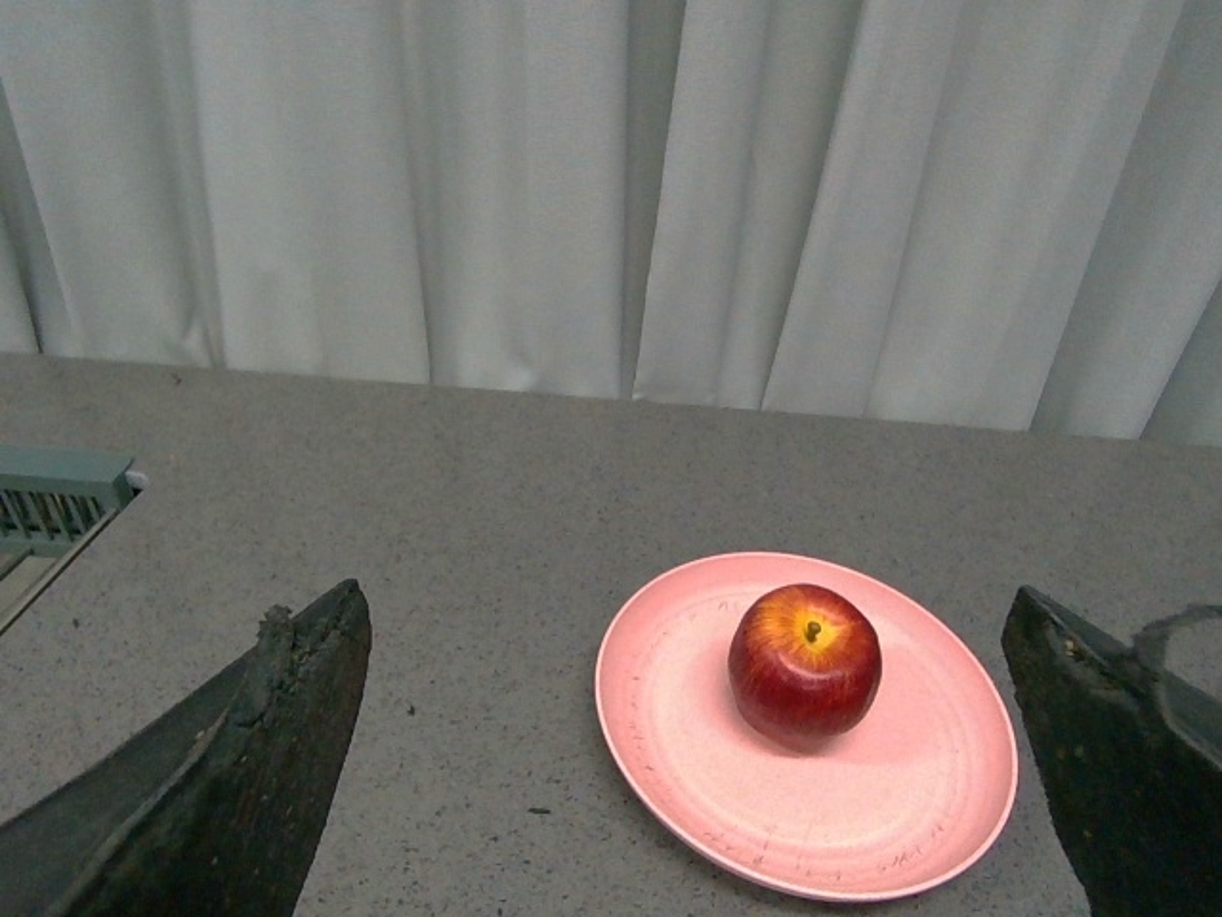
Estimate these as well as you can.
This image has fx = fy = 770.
* **distance between the plate at (936, 805) and the apple at (802, 661):** 4.0 inches
* **width across the apple:** 3.0 inches
